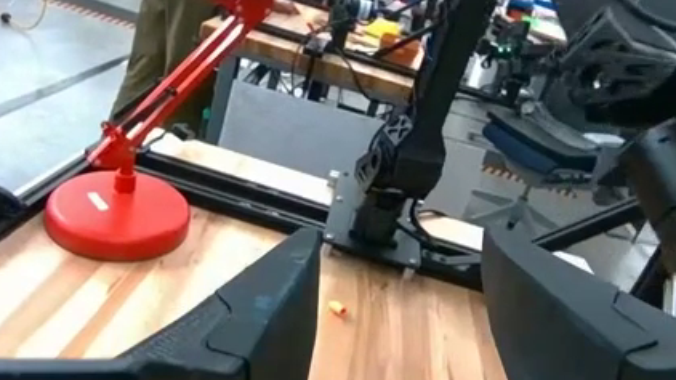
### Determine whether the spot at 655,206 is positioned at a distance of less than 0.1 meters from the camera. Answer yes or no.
no

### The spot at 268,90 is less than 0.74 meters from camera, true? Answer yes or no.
no

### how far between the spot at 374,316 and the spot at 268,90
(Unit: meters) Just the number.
1.12

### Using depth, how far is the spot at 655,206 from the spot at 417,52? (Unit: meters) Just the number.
1.66

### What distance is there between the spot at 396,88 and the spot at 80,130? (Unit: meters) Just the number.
1.80

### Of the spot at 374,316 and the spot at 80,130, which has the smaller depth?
spot at 374,316

